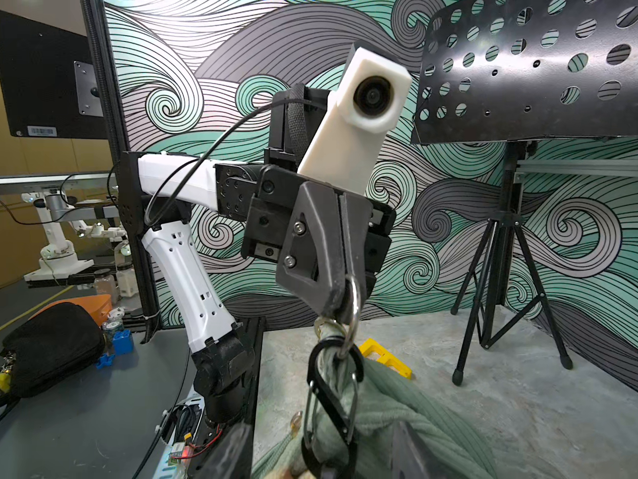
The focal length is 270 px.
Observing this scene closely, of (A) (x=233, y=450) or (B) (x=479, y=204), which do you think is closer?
(A) (x=233, y=450)

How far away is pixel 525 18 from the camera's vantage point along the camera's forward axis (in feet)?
1.37

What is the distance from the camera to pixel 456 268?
0.81 m

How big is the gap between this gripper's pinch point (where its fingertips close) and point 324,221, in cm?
6.8

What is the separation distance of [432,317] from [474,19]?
633mm

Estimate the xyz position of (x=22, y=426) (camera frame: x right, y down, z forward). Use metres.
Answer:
(-0.503, 0.295, 0.455)

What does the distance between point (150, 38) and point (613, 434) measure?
110.3 cm

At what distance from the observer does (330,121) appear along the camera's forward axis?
0.531 feet

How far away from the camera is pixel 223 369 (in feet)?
1.31

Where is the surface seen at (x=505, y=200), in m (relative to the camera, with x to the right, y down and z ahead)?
(0.393, -0.077, 0.565)

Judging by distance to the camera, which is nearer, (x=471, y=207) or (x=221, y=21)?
(x=221, y=21)

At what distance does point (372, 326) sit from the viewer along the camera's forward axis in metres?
0.71

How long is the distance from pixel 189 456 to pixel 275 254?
382 mm

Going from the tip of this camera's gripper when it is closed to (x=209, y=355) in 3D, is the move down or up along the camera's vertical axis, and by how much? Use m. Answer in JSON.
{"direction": "down", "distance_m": 0.111}

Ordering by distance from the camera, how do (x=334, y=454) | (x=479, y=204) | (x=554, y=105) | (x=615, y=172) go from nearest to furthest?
(x=334, y=454), (x=554, y=105), (x=615, y=172), (x=479, y=204)

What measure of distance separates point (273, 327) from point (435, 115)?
25.49 inches

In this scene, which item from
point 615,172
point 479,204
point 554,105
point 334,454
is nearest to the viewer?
point 334,454

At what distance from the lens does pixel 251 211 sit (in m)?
0.18

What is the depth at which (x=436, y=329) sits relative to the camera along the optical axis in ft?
2.27

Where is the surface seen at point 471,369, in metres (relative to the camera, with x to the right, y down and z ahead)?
(0.310, 0.247, 0.551)

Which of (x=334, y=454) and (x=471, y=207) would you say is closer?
(x=334, y=454)

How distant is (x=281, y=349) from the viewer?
0.63m

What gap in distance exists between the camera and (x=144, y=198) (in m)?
0.41

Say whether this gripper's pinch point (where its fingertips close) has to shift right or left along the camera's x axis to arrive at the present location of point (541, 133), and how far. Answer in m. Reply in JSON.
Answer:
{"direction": "right", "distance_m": 0.349}

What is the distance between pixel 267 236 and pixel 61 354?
25.63 inches

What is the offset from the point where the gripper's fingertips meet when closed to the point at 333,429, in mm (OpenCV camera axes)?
(6, 26, 19)

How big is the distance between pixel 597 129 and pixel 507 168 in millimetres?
189
